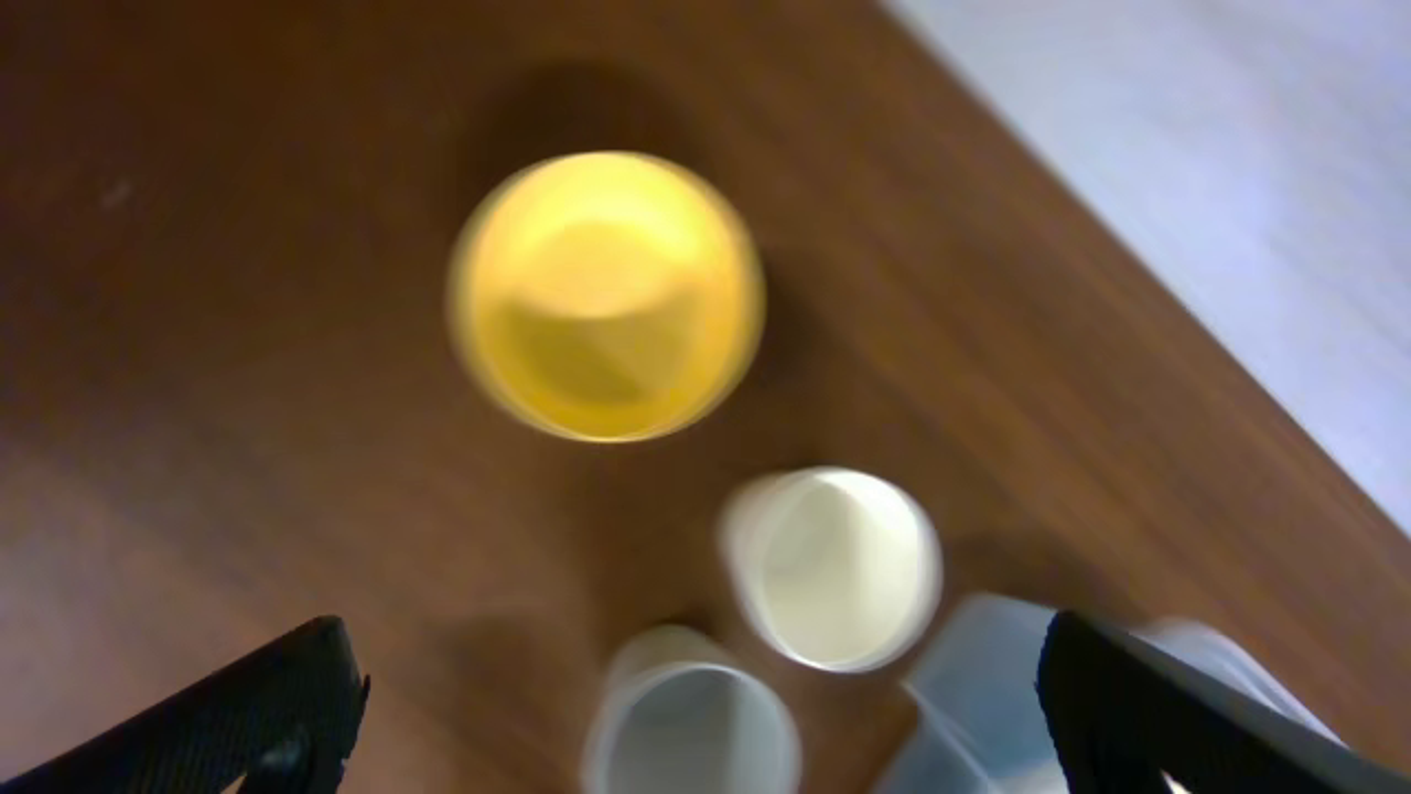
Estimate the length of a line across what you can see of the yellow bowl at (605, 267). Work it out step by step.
Actual size ≈ 12.2 cm
Opposite edges: (605, 153), (605, 440)
Size in the image = 440 - 153 = 287 px
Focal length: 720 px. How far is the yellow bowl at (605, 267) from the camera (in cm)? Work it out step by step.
Distance = focal length * actual size / size in the image = 720 * 12.2 / 287 = 30.6 cm
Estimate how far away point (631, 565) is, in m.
0.345
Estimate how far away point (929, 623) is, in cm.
37.4
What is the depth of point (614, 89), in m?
0.342
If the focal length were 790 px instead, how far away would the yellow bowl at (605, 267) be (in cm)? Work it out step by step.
Distance = focal length * actual size / size in the image = 790 * 12.2 / 287 = 33.6 cm
